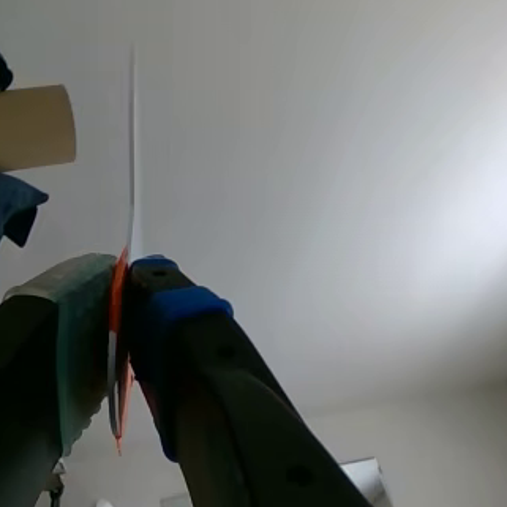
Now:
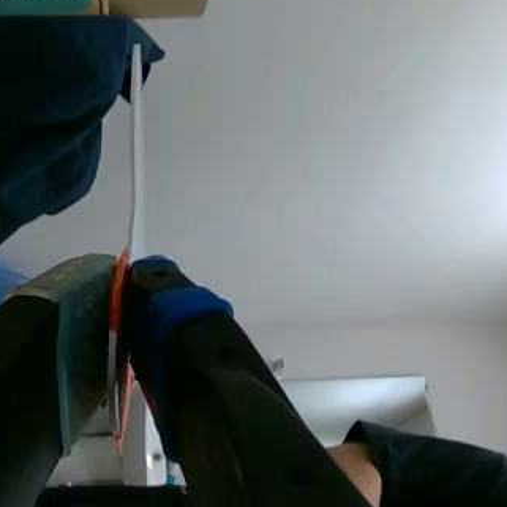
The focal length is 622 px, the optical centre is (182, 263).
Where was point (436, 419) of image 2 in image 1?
[395, 500]
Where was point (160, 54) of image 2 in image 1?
[43, 197]
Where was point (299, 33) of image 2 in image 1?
[191, 152]
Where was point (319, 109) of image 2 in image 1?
[224, 217]
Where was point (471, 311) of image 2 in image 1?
[409, 386]
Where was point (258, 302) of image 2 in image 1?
hidden
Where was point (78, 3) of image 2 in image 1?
out of view
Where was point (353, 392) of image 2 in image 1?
hidden
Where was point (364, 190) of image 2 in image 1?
[281, 285]
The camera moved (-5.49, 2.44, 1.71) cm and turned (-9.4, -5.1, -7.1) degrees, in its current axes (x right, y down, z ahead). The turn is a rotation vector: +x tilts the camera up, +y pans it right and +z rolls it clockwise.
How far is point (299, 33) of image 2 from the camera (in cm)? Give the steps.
In image 1: (191, 152)
Lens distortion: small
Corrected for the turn = (191, 152) rotated by (9.4, 5.1, 7.1) degrees = (269, 47)
Shift in x = 269 - 299 = -30 px
Pixels from centre = 269 - 182 = 87 px
Depth = (focal length * move right - pixels from centre * move ahead) / shift = (622 * (-5.49) - 87 * 1.71) / (-30) = (-3414.78 - 148.77) / (-30) = -3563.55 / (-30) = 118.8 cm
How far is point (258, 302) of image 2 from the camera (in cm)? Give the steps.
In image 1: hidden, so can't triangulate
Depth ~ 242.4 cm
